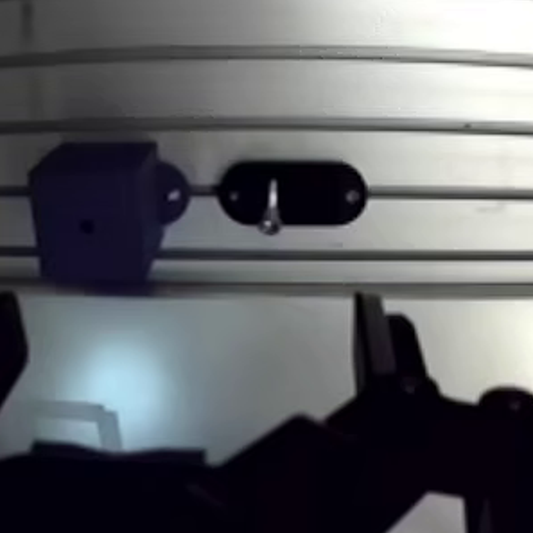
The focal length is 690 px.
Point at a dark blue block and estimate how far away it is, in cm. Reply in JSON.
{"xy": [106, 194], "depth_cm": 42.0}
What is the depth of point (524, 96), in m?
0.468
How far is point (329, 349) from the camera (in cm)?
53.2
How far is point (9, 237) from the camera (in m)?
0.505
